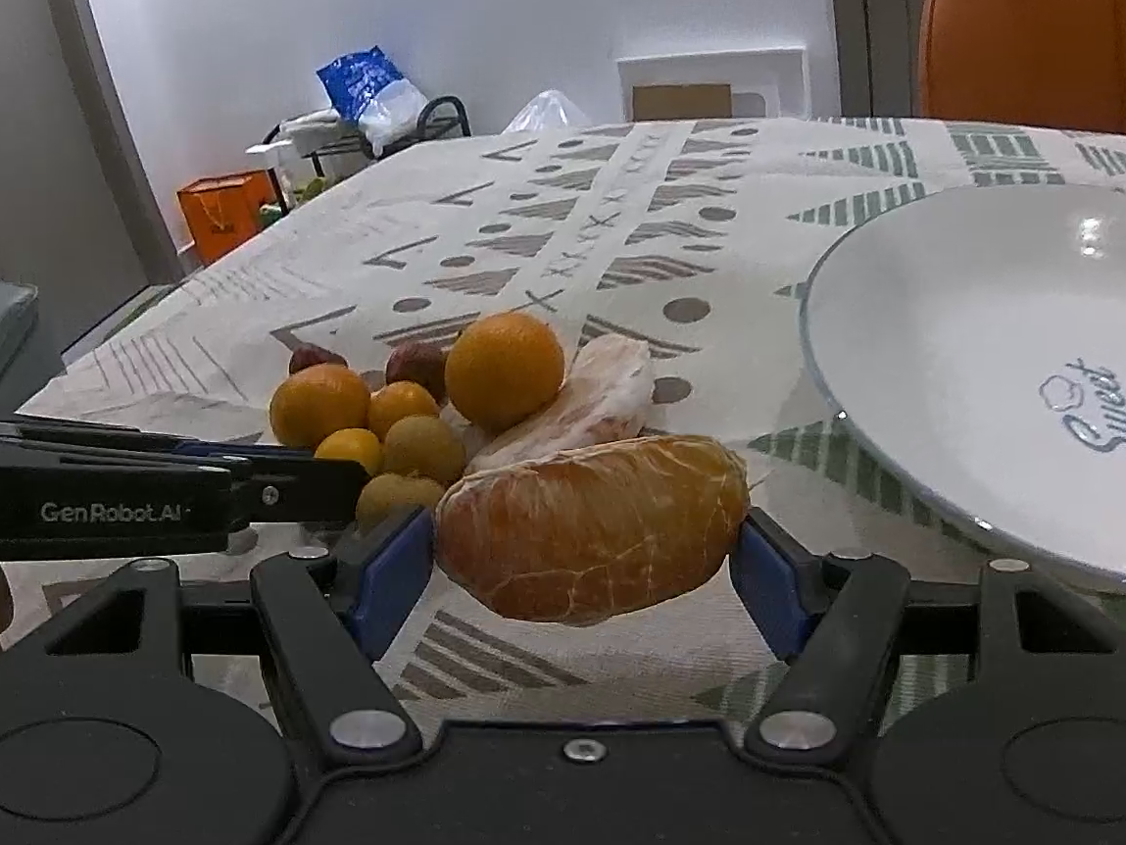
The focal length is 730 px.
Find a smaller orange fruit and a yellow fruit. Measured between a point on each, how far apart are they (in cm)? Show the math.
Smaller orange fruit: pixel (359, 437), depth: about 23.1 cm
Yellow fruit: pixel (418, 446), depth: about 22.4 cm
Offset in the image plane: about 2.2 cm
Depth offset = 23.1 - 22.4 = 0.7 cm
Distance = sqrt(offset in the image plane^2 + depth offset^2) = sqrt(2.2^2 + 0.7^2) = 2.3 cm
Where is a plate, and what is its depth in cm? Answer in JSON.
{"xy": [1094, 374], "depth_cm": 20.6}
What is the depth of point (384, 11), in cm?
184.6
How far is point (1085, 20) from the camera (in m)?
0.54
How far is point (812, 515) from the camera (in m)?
0.19
